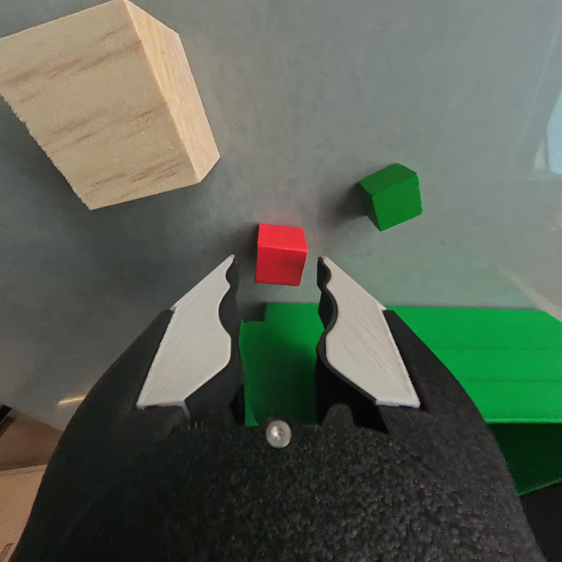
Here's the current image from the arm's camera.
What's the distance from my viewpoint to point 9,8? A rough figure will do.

10 centimetres

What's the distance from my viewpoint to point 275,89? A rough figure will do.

12 centimetres

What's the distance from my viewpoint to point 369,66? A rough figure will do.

11 centimetres

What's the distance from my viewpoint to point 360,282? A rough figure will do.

20 centimetres

